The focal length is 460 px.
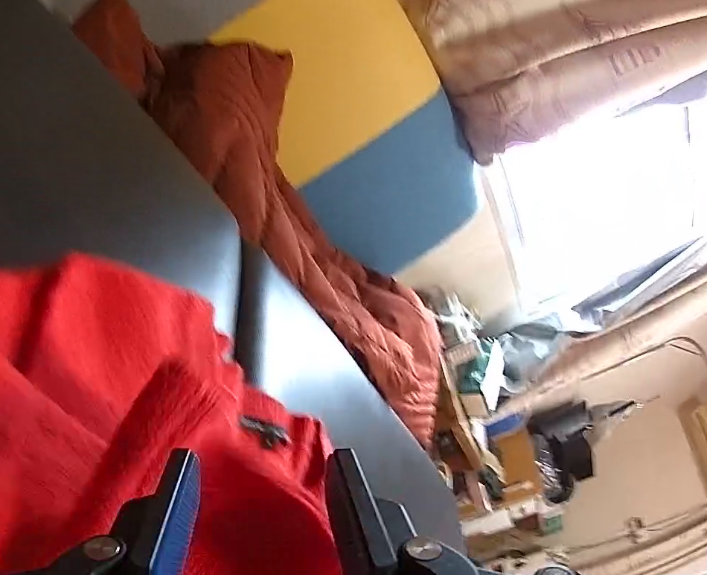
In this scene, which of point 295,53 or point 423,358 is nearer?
point 295,53

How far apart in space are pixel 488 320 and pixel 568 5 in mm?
1318

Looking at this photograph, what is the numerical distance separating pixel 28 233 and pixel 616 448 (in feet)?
10.832

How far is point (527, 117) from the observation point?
3.270 ft

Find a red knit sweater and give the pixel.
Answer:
(12,415)

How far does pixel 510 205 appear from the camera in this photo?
4.979ft

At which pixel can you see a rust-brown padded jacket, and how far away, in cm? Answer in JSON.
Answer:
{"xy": [265, 155], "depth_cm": 69.3}

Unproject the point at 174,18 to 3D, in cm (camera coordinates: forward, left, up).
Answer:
(70.3, 30.3, 51.6)

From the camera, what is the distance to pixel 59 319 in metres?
0.169

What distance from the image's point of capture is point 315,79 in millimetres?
867

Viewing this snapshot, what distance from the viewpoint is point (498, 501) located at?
2007 millimetres

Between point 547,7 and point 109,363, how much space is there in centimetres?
112.9

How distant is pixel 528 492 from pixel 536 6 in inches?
87.29

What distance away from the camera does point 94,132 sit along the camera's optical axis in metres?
0.284

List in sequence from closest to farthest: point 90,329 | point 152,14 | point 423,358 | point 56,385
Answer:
point 56,385
point 90,329
point 152,14
point 423,358

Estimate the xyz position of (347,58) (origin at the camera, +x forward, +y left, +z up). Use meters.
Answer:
(0.865, -0.006, 0.474)

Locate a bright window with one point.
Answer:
(622, 192)

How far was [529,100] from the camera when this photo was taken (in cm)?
97.2

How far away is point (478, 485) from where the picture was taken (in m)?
1.766

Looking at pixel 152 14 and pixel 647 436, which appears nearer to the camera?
pixel 152 14
